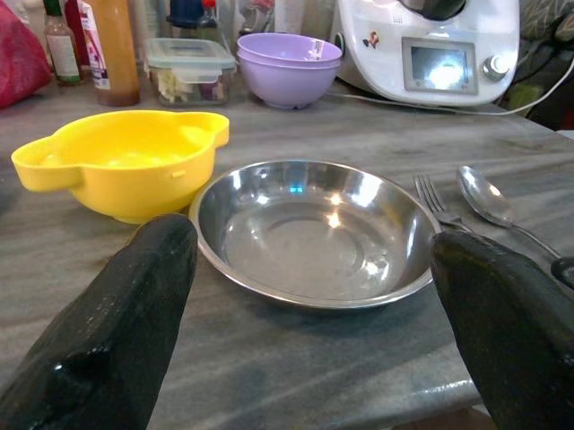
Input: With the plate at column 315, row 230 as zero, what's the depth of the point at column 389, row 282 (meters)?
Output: -0.039
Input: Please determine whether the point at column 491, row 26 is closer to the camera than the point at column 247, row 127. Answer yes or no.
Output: No
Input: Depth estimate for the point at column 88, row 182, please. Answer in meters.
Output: 0.215
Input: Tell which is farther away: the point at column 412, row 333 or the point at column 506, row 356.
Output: point at column 412, row 333
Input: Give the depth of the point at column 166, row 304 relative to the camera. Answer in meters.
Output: 0.077
